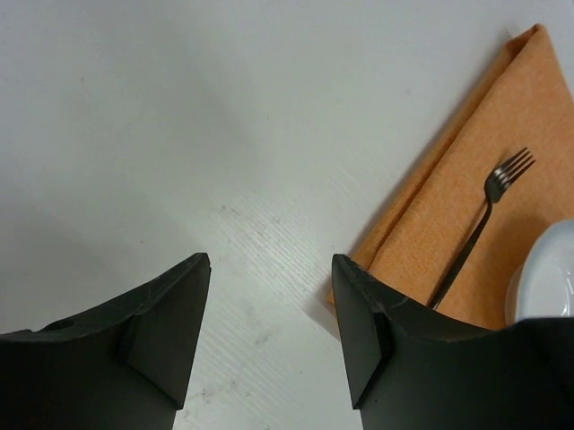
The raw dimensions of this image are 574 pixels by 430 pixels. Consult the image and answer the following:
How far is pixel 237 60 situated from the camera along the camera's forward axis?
239 millimetres

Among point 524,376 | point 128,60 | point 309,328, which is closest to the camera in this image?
point 524,376

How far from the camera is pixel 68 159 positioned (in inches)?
7.76

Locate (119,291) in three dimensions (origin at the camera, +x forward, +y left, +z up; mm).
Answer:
(207, 101, -43)

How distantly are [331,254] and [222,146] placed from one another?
113mm

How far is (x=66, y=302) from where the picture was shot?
0.20m

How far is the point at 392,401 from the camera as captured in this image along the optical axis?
2.84 inches

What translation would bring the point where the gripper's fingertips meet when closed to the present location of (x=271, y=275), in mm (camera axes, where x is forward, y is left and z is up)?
(99, 7, -23)

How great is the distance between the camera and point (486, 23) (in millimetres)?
347

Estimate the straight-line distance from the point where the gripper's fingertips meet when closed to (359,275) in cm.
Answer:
4.7

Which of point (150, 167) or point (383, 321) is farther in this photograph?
point (150, 167)

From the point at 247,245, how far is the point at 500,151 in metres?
0.26

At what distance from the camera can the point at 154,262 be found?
0.22 m

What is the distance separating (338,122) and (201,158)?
111 millimetres

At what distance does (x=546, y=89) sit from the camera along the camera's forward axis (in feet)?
1.16

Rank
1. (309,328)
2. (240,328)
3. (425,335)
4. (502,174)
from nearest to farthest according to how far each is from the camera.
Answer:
(425,335)
(240,328)
(309,328)
(502,174)

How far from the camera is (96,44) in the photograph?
0.20 meters

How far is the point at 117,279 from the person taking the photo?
207 mm

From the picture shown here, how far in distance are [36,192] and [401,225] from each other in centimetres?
24.2

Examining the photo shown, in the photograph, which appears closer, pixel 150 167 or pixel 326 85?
pixel 150 167

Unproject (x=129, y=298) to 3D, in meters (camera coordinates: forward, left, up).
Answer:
(0.092, 0.042, -0.021)

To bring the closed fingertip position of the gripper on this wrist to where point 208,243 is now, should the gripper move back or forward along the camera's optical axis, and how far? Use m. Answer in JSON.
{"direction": "forward", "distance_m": 0.080}

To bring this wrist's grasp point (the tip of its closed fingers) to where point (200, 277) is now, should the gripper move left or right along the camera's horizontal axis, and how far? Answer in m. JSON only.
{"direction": "left", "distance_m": 0.028}

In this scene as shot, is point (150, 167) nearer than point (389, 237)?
Yes

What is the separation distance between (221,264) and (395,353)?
7.06 inches

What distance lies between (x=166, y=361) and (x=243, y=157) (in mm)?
168

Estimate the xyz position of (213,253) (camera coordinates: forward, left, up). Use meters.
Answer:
(0.231, 0.050, -0.022)
